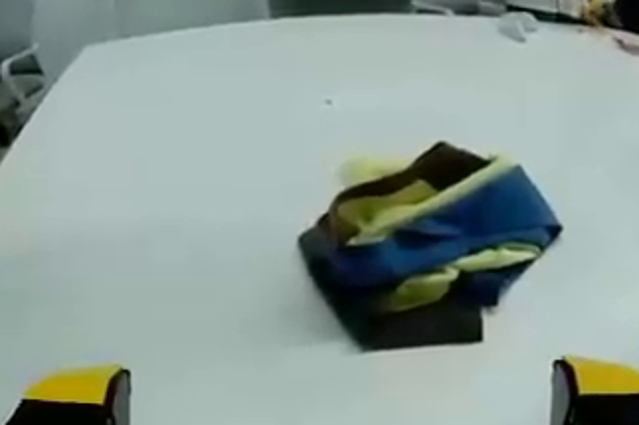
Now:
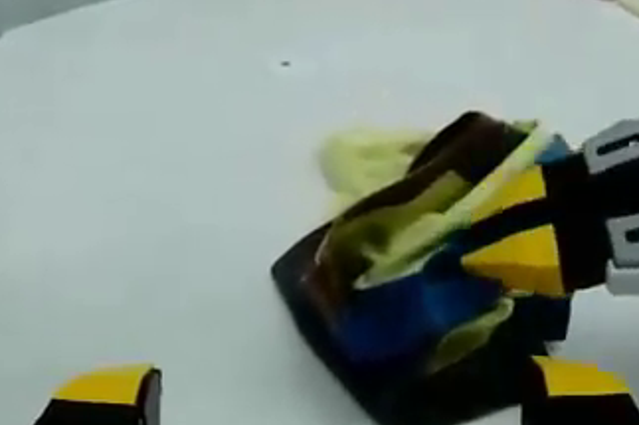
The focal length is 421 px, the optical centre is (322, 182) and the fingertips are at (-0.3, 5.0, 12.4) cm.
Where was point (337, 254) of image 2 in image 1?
[338, 222]
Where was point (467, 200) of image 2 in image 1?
[434, 200]
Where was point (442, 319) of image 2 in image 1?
[403, 271]
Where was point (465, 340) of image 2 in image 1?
[420, 290]
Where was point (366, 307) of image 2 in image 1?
[354, 256]
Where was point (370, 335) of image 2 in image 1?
[353, 270]
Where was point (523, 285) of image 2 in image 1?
[466, 261]
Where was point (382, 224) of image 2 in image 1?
[369, 207]
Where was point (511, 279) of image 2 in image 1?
[458, 256]
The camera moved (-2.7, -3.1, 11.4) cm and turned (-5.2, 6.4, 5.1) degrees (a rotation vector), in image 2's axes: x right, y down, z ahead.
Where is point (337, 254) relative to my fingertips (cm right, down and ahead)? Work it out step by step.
In image 1: (338, 222)
Lens distortion: small
Corrected for the turn = (338, 222) rotated by (5.2, -6.4, -5.1) degrees = (293, 184)
Shift in y = 184 − 254 = -70 px
Pixels from centre = 184 − 182 = 2 px
Depth = (focal length × move down − pixels from centre × move ahead) ÷ shift = (421 × (-3.1) − 2 × 11.4) ÷ (-70) = (-1305.1 − 22.8) ÷ (-70) = -1327.9 ÷ (-70) = 19.0 cm
Right of the camera = (x − centre x) × depth ÷ focal length = (337 − 322) × 19.0 ÷ 421 = 0.7 cm
Down from the camera = (y − centre y) × depth ÷ focal length = (254 − 182) × 19.0 ÷ 421 = 3.2 cm
From the fingertips = (right, down, depth) − fingertips = (0.7, 3.2, 19.0) − (-0.3, 5.0, 12.4) = (1.0, -1.8, 6.6) cm
Would closing now pinch that exact spot? no
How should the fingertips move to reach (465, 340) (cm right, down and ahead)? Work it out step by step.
In image 1: (420, 290)
Lens distortion: too large to triangulate
Depth ≈ 18.7 cm
Right of the camera ≈ 7.0 cm
Down from the camera ≈ 7.8 cm
From the fingertips = (right, down, depth) − fingertips = (7.0, 7.8, 18.7) − (-0.3, 5.0, 12.4) = (7.3, 2.8, 6.3) cm
Would closing now pinch that exact spot? no
